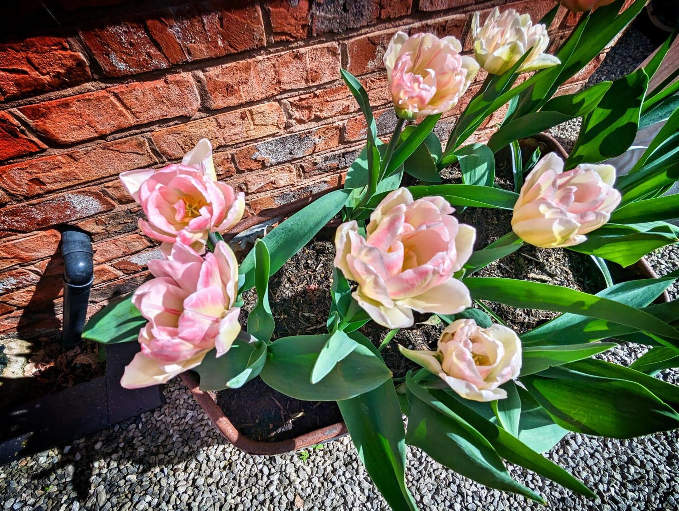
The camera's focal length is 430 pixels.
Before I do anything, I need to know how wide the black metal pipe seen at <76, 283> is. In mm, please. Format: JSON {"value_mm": 37}
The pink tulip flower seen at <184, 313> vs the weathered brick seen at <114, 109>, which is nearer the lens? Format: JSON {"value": "pink tulip flower"}
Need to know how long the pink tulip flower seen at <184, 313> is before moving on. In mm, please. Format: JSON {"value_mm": 123}
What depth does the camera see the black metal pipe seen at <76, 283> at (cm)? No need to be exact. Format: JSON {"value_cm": 58}
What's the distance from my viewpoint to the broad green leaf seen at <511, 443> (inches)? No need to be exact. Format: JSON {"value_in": 16}
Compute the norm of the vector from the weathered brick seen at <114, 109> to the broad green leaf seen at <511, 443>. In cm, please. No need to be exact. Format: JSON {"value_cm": 55}
